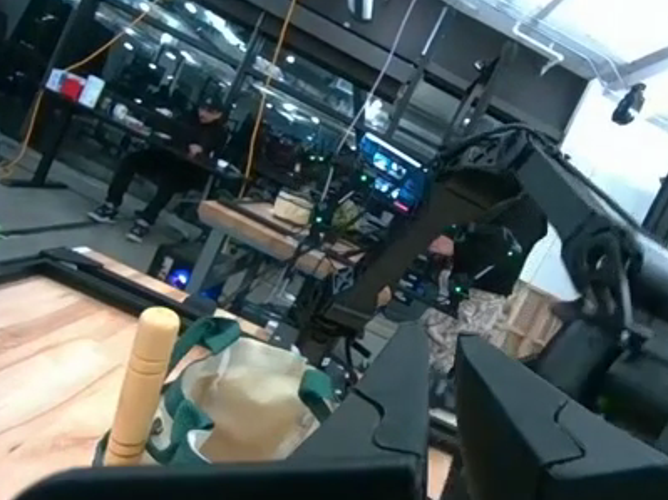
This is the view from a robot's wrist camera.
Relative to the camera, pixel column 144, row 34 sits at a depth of 165.8 in.
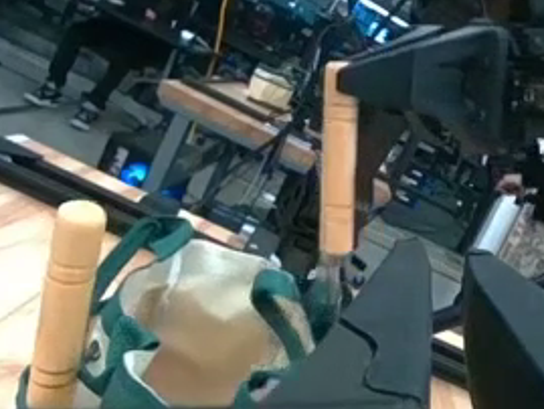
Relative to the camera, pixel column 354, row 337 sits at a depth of 2.9 in.
